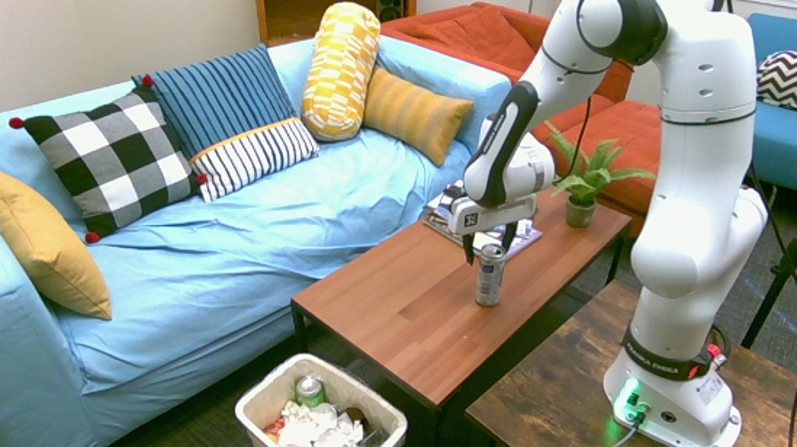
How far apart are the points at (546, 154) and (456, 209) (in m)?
0.22
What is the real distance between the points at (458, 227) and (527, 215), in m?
0.17
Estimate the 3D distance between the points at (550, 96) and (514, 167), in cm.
16.9
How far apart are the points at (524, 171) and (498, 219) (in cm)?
21.6
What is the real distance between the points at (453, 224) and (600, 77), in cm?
43.6
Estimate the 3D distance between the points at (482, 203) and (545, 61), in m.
0.27
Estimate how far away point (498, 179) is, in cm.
99.8
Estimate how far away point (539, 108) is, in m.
0.90
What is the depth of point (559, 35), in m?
0.84
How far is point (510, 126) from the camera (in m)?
0.94
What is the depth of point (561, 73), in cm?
86.8
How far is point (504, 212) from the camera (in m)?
1.23
